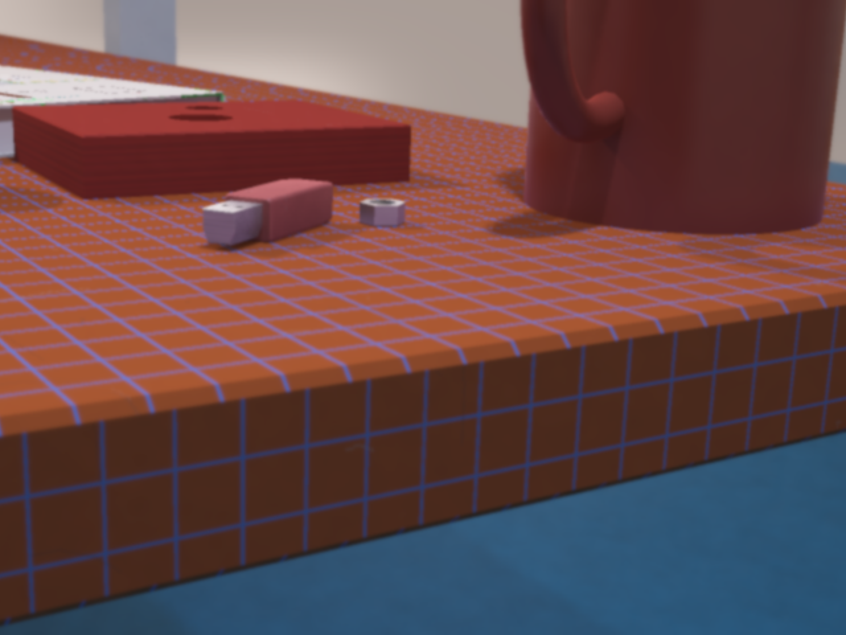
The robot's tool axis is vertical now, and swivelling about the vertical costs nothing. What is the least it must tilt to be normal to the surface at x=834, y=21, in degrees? ~90 deg.
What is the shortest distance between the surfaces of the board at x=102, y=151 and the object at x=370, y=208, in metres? ~0.05 m.
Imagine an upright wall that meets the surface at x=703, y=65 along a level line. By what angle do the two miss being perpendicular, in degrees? ~90 deg.
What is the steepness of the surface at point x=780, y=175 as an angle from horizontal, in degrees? ~90 deg.
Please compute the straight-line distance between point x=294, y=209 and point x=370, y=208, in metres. ~0.02 m.
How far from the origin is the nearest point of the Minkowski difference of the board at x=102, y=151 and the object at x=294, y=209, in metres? ~0.04 m.
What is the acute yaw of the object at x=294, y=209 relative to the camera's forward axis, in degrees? ~23 deg.
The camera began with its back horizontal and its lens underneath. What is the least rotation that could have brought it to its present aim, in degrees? ~75 deg.
